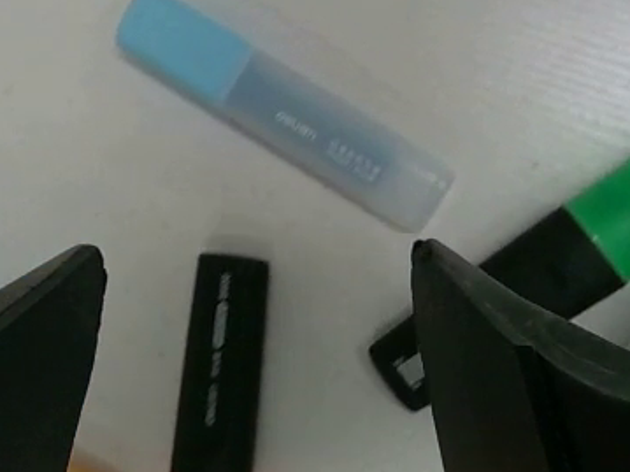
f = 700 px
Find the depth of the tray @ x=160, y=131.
This photo doesn't show any tray.
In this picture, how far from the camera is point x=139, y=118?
about 9.3 inches
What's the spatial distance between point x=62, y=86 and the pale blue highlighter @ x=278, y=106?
about 3.4 inches
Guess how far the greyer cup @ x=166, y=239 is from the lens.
I can't see the greyer cup here.
